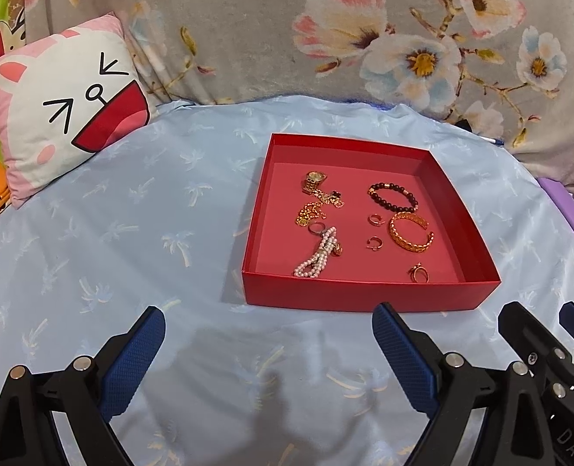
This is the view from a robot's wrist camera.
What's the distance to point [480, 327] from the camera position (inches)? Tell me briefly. Relative to the camera, point [480, 327] sits at a depth of 8.3 inches.
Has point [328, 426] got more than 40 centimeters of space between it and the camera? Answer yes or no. No.
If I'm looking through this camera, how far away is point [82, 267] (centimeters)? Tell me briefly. From the lens, point [82, 267] is about 23.7 centimeters away.
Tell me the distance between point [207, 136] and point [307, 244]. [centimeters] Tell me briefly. The estimated distance from point [307, 244] to point [207, 136] is 27.4 centimeters.
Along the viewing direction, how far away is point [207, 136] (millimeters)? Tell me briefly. The camera is separated from point [207, 136] by 422 millimeters.
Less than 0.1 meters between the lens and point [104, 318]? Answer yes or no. No.
